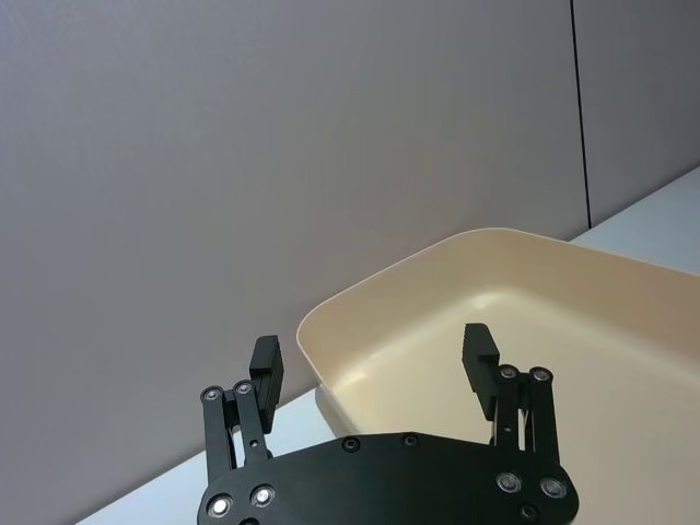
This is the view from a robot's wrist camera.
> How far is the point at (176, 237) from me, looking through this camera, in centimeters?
33.0 centimeters.
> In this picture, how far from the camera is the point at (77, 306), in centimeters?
31.0 centimeters.
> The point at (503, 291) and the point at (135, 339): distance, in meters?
0.350 meters.
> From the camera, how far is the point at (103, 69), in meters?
0.282 meters.
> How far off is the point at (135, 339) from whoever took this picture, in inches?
13.2 inches.
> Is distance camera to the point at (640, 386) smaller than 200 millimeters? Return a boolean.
False
